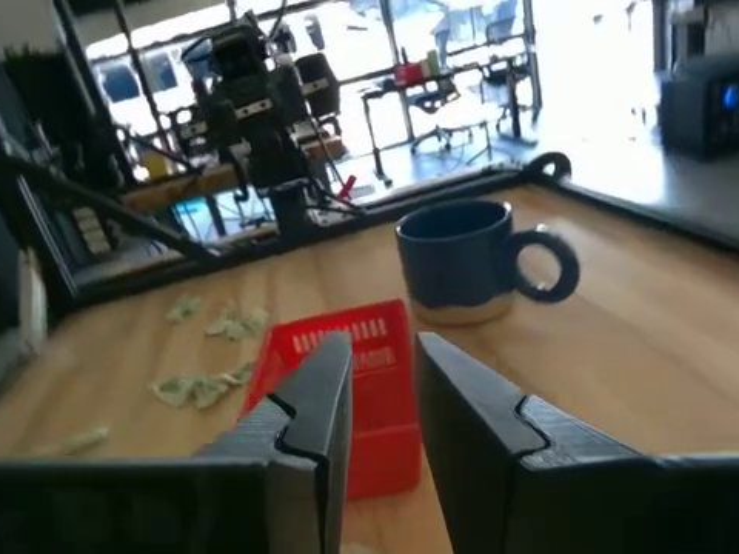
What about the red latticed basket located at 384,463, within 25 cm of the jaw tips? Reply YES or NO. YES
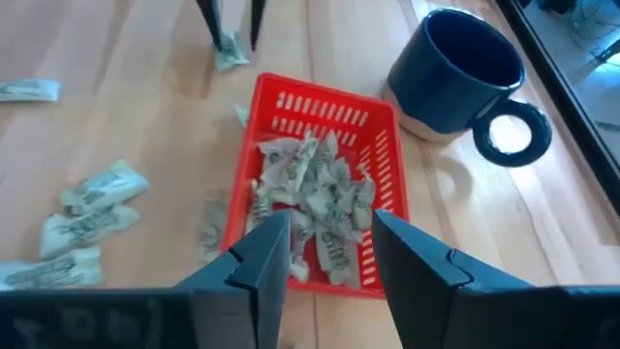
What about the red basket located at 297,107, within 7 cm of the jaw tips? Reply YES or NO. NO
